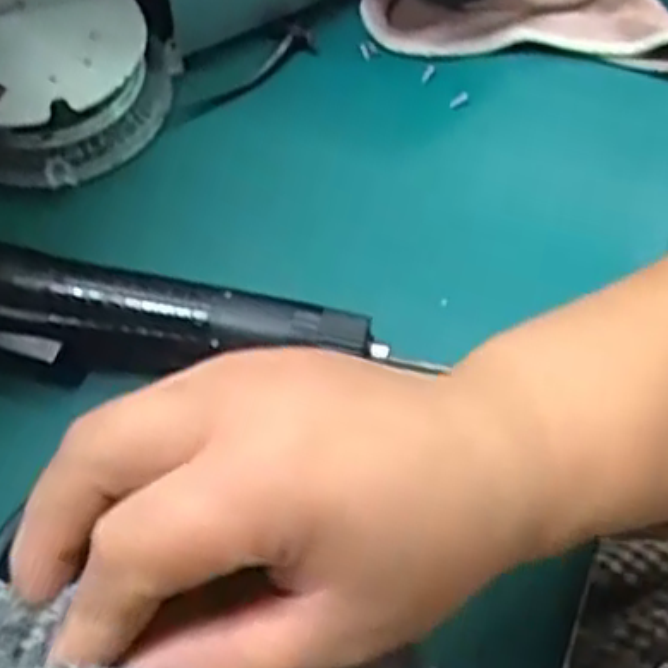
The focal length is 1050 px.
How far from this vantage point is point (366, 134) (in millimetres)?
583

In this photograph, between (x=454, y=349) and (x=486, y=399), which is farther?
(x=454, y=349)

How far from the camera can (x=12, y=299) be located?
1.422 ft

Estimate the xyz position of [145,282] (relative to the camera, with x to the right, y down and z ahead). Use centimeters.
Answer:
(-7.6, -2.2, 43.6)

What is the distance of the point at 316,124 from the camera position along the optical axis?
577 millimetres

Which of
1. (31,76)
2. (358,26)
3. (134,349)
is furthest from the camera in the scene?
(358,26)

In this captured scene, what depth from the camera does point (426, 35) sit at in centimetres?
53.1

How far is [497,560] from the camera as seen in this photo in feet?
0.92

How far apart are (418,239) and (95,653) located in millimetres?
413

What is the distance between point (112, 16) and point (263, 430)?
30.8 cm

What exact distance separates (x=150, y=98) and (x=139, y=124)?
18 mm

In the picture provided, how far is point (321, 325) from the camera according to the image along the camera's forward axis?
16.87 inches

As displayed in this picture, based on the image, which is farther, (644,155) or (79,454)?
(644,155)

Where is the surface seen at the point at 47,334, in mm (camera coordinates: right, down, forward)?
(-113, -1, 432)

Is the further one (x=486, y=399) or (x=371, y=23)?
(x=371, y=23)

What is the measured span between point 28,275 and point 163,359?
0.209 feet

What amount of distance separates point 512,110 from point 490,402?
0.32 metres

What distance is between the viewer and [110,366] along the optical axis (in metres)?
0.44

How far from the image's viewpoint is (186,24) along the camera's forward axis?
50.6 centimetres

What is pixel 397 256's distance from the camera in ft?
2.12

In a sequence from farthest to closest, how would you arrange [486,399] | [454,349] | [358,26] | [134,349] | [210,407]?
[454,349], [358,26], [134,349], [486,399], [210,407]

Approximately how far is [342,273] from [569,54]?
0.649ft

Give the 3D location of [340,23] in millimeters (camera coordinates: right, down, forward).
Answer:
(3, -161, 533)
